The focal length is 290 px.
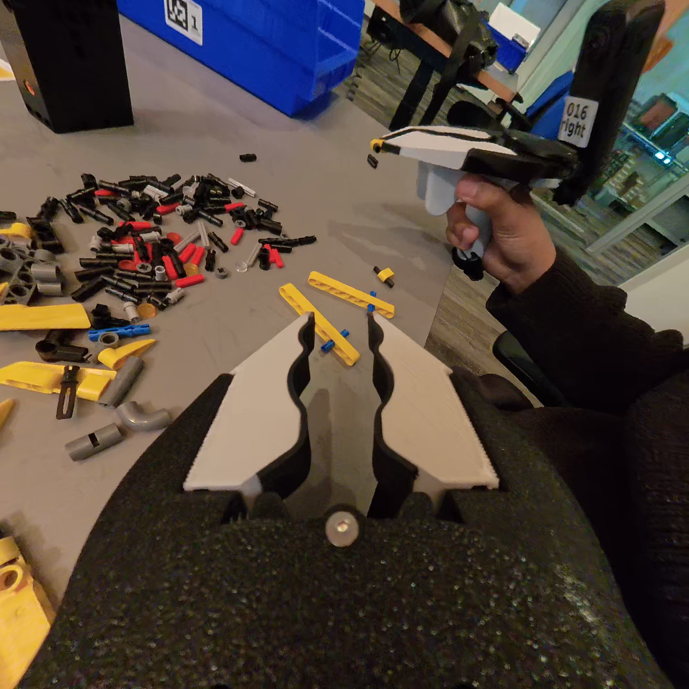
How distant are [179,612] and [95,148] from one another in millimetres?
280

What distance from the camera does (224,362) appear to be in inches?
6.23

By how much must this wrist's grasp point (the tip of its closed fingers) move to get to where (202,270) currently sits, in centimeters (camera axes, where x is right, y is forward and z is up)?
(-9.0, 3.1, 3.3)

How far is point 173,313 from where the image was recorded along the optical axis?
162 mm

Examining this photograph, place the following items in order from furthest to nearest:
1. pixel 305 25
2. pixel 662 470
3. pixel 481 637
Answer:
pixel 305 25
pixel 662 470
pixel 481 637

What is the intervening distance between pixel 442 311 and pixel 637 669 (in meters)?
1.56

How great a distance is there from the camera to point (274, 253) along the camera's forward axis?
0.691 ft

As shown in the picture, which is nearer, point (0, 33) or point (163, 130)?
point (0, 33)

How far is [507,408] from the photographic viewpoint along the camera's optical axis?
326mm

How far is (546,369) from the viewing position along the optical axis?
1.007ft

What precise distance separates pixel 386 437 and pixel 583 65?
0.32 metres

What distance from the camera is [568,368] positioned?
11.33 inches

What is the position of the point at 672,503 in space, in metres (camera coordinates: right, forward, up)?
(0.161, 0.142, -0.078)

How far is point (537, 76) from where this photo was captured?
172.35 inches

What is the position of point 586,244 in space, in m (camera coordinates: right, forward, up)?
(2.693, 3.212, 1.114)

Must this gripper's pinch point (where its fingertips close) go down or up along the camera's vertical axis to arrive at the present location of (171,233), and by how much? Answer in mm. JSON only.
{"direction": "up", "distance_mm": 56}

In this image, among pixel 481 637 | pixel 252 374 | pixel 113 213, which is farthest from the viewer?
pixel 113 213

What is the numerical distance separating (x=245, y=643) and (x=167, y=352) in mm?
139

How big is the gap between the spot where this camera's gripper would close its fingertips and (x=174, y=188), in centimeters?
16.6

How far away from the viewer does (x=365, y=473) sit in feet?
0.52

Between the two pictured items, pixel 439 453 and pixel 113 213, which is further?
pixel 113 213

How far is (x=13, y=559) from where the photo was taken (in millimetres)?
92

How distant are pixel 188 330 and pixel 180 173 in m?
0.14

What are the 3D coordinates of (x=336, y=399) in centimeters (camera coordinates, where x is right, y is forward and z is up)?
(-0.5, 17.4, -3.3)

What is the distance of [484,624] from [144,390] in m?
0.15

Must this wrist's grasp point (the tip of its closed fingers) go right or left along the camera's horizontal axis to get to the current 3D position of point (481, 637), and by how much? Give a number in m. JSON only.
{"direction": "right", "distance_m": 0.019}

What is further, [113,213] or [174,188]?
[174,188]
